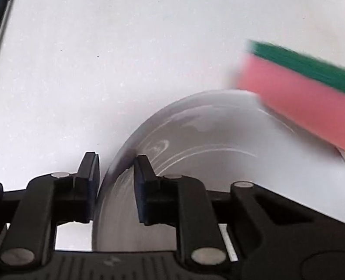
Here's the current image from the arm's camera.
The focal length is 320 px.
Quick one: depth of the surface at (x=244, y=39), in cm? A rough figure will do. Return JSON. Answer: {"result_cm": 31}
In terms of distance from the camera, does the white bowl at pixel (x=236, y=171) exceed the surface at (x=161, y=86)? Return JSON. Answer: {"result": false}
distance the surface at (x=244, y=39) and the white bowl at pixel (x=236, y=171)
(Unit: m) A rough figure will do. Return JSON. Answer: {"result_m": 0.16}
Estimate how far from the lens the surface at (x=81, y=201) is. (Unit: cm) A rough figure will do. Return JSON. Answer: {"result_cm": 10}
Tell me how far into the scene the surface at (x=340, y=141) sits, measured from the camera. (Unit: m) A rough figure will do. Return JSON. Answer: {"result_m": 0.16}
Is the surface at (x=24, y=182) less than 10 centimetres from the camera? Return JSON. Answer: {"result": false}
